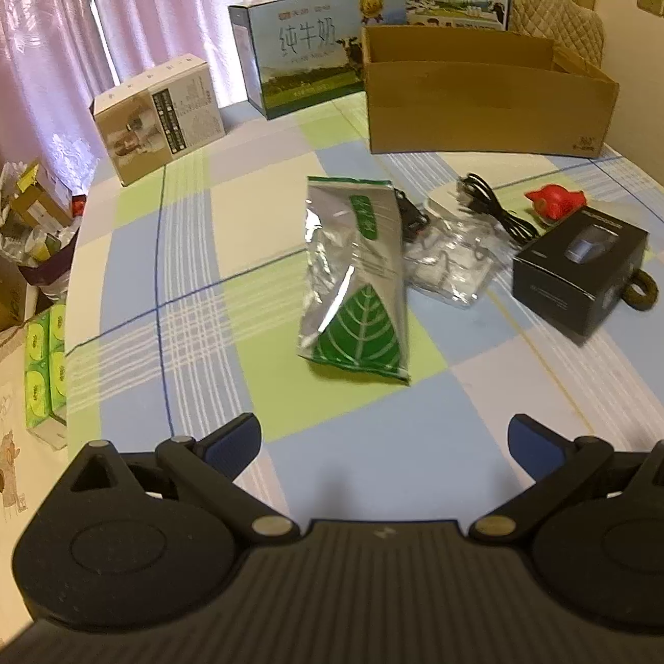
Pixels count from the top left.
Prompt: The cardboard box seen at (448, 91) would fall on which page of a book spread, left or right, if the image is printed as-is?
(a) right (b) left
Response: a

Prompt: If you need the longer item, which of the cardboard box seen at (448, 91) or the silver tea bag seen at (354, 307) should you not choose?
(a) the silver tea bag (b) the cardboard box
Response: a

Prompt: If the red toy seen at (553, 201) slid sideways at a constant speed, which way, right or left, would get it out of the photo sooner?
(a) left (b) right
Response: b

